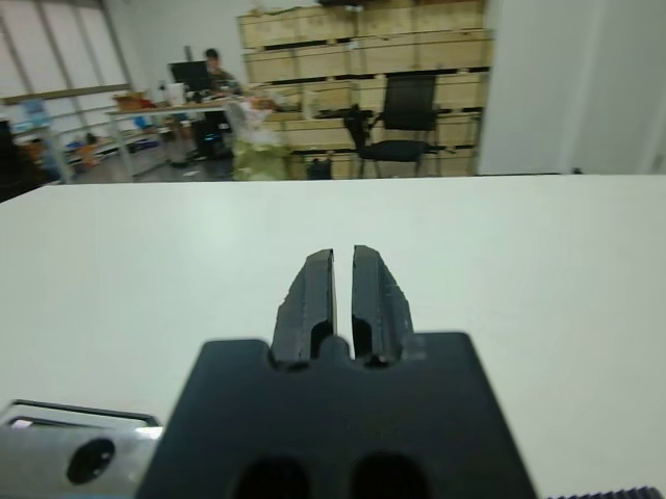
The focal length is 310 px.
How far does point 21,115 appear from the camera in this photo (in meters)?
3.33

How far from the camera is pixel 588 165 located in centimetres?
227.0

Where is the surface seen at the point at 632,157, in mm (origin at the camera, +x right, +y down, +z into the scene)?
(2038, -774, 2133)

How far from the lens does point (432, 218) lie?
440 millimetres

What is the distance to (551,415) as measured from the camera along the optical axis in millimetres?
190

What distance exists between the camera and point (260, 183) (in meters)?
0.65

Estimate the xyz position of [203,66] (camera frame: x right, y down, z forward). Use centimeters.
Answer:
(-156.2, -224.0, 341.7)

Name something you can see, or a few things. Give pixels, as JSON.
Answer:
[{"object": "person", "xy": [215, 63]}]

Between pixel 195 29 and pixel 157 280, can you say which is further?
pixel 195 29

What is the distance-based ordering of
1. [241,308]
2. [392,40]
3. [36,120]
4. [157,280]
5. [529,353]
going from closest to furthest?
[529,353]
[241,308]
[157,280]
[392,40]
[36,120]

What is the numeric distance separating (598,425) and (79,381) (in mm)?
354

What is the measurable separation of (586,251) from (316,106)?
2.97 m

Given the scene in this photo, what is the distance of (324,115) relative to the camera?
277.2cm

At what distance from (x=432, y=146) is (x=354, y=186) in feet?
7.15

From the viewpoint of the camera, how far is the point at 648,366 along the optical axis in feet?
0.69

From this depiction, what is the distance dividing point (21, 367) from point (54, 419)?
112 mm

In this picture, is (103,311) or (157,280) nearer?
(103,311)

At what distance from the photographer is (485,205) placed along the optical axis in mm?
469
